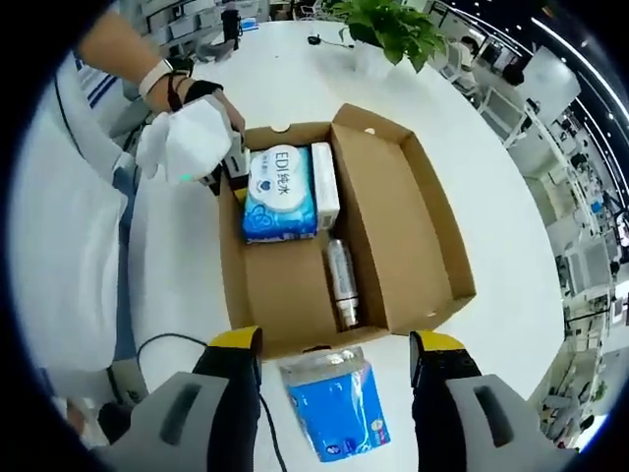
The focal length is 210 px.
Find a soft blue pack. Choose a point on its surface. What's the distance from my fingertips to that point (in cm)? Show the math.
Where the fingertips would meet: at (344, 322), depth: about 12.8 cm
Soft blue pack: at (280, 210), depth: about 25.2 cm
Forward = object depth - fingertip depth = 25.2 - 12.8 = 12.4 cm
Right of the fingertips: about -7.0 cm
Down from the fingertips: about -9.0 cm
Distance = sqrt(forward^2 + right^2 + down^2) = sqrt(12.4^2 + (-7.0)^2 + (-9.0)^2) = 16.8 cm
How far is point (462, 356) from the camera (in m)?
0.07
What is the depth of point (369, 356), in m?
0.26
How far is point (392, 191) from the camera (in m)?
0.28
